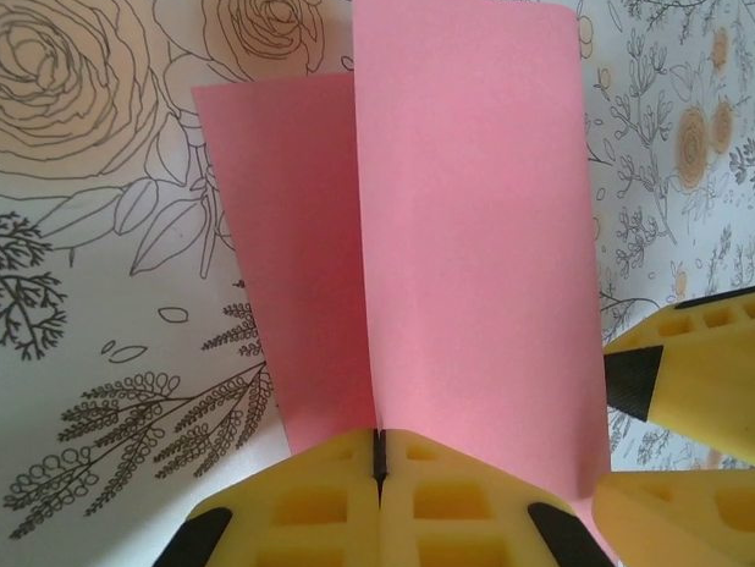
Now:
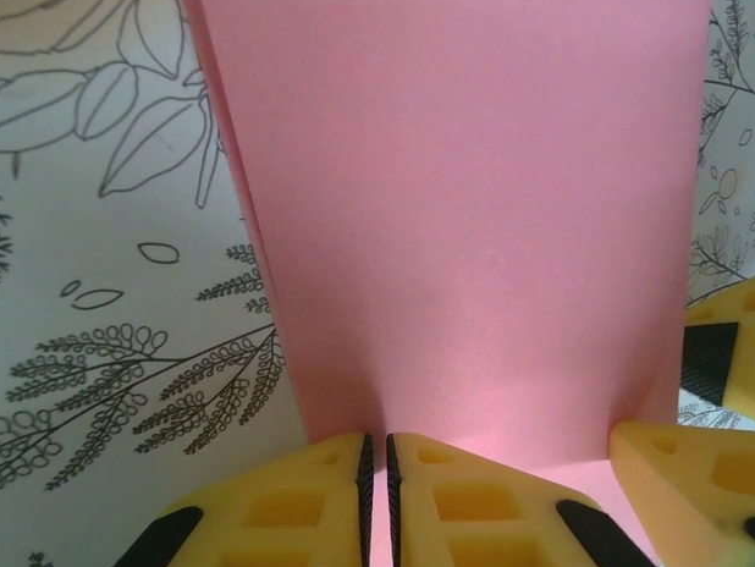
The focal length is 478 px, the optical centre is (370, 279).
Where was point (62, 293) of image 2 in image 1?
[102, 351]
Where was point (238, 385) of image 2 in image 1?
[234, 416]
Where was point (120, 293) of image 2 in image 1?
[144, 348]
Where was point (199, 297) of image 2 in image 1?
[203, 347]
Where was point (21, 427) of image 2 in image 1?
[68, 462]
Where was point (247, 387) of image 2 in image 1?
[241, 417]
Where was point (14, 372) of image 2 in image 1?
[64, 417]
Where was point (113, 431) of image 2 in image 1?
[138, 461]
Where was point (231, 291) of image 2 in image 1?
[227, 340]
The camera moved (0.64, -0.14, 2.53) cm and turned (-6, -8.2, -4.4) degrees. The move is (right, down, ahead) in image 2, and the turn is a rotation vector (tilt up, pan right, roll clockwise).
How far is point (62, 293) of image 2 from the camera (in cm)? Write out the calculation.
Same point in image 1: (102, 351)
Lens distortion: small
With the camera's turn undone = (102, 351) rotated by (6, 8.2, 4.4) degrees = (185, 281)
Disparity in x = 185 − 62 = 123 px
Pixels from centre = 185 − 370 = -185 px
Depth = (focal length × move right − pixels from centre × move ahead) ÷ disparity = (478 × 0.64 − (-185) × 2.53) ÷ 123 = (305.92 − (-468.05)) ÷ 123 = 773.97 ÷ 123 = 6.3 cm
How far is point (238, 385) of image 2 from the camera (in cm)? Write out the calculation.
Same point in image 1: (234, 416)
Lens distortion: small
With the camera's turn undone = (234, 416) rotated by (6, 8.2, 4.4) degrees = (300, 352)
Disparity in x = 300 − 238 = 62 px
Pixels from centre = 300 − 370 = -70 px
Depth = (focal length × move right − pixels from centre × move ahead) ÷ disparity = (478 × 0.64 − (-70) × 2.53) ÷ 62 = (305.92 − (-177.1)) ÷ 62 = 483.02 ÷ 62 = 7.8 cm
